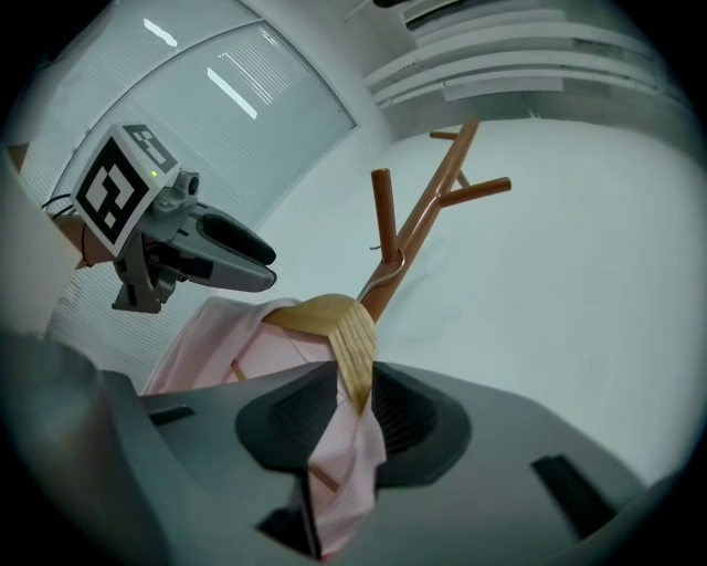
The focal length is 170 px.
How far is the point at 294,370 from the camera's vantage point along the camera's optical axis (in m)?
0.09

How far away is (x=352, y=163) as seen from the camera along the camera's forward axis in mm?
864

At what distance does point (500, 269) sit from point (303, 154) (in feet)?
3.18

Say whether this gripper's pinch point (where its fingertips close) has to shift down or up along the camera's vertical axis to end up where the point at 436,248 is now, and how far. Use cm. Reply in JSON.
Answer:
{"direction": "up", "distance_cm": 14.6}

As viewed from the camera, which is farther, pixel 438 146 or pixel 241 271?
pixel 438 146

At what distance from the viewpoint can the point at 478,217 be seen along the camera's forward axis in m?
0.40

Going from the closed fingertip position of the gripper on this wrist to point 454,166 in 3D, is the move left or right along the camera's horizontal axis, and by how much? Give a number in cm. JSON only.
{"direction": "right", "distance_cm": 13.5}

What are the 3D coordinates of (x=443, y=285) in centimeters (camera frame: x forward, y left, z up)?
(38.3, -21.9, -1.2)

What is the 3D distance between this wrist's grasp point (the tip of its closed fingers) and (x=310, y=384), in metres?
0.03

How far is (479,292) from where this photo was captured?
325 millimetres

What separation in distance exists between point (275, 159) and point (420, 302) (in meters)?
0.89

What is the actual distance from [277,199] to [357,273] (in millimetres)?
563

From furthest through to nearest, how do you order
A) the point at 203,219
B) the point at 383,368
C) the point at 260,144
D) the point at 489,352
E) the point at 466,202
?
1. the point at 260,144
2. the point at 466,202
3. the point at 489,352
4. the point at 203,219
5. the point at 383,368

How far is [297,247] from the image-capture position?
0.81 m

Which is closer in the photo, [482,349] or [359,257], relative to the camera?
[482,349]

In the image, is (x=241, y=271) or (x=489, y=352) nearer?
(x=241, y=271)

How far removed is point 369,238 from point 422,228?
46.7 cm

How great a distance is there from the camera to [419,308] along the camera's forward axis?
15.49 inches

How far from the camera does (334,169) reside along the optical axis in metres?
0.82

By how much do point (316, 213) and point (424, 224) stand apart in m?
0.77

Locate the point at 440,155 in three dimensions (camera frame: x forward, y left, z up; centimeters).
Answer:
(62.2, -40.1, 58.9)

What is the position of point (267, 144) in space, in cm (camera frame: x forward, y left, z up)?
(62.3, 42.2, 66.6)

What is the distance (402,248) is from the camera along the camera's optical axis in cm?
16.4

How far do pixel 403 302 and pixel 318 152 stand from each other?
88.9 centimetres

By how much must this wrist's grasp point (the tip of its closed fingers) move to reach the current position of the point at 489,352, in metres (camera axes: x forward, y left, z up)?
(0.157, -0.276, -0.089)

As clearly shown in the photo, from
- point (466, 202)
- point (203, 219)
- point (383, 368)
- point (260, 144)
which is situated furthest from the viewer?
point (260, 144)

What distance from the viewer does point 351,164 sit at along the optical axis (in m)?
0.86
